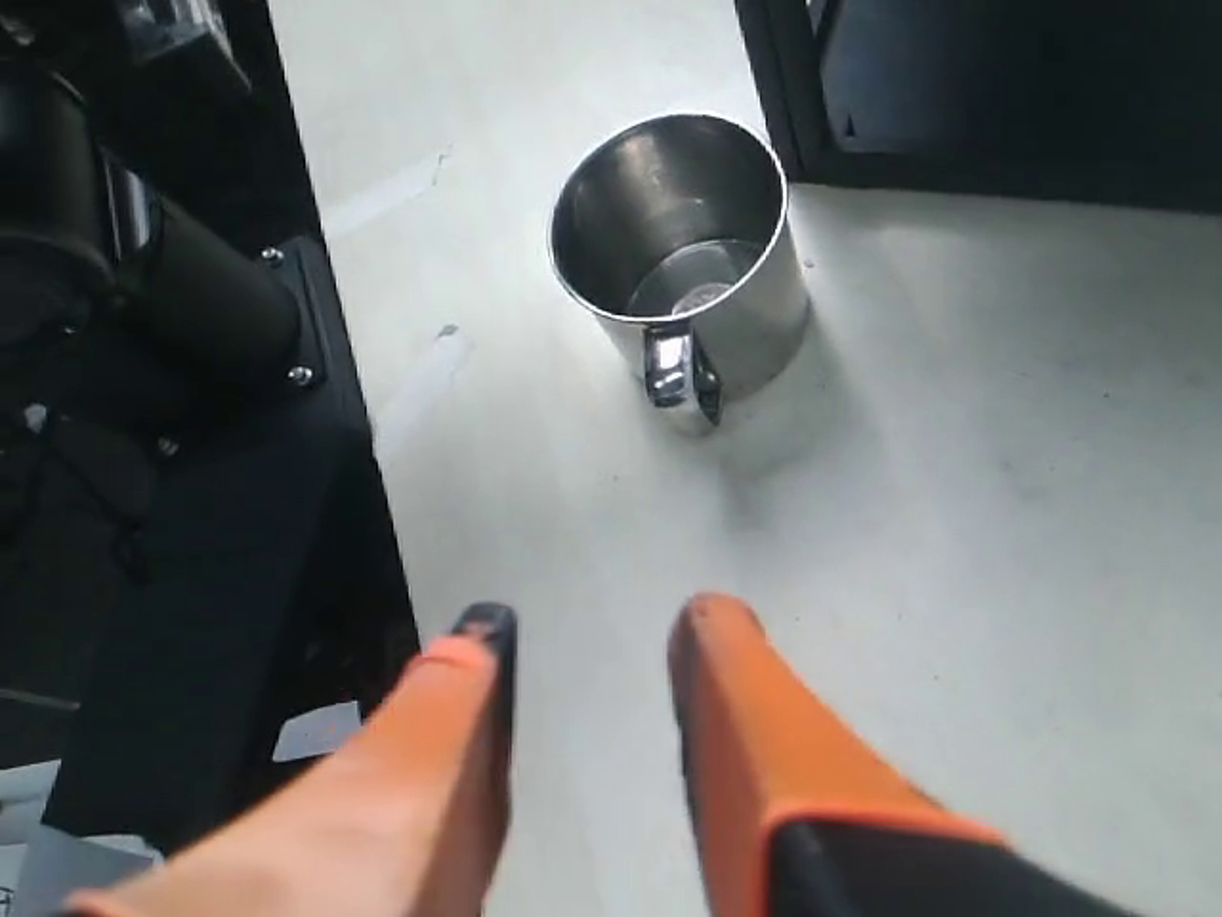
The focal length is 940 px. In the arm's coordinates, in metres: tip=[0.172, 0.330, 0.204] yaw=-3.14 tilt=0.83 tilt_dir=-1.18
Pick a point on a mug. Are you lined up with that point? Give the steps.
Mug: at (676, 253)
Going straight down, the gripper lands at: (842, 757)
Gap right in the picture ≈ -0.052 m
Gap up in the picture ≈ 0.198 m
Picture right, in the arm's axes = (cos(yaw), sin(yaw)) = (cos(-3.14), sin(-3.14)) = (-1.000, -0.002)
Picture up, in the arm's axes = (-sin(yaw), cos(yaw)) = (0.002, -1.000)
Move = gap right × picture right + gap up × picture up = -0.052 × (-1.000, -0.002) + 0.198 × (0.002, -1.000) = (0.052, -0.198) m
Goal = tip + move = (0.172, 0.330) + (0.052, -0.198) = (0.224, 0.132) m
Length of the move = √(0.052² + (-0.198)²) = 0.205 m
Lined up (within 0.02 m)? 0.205 ≥ 0.02, so no
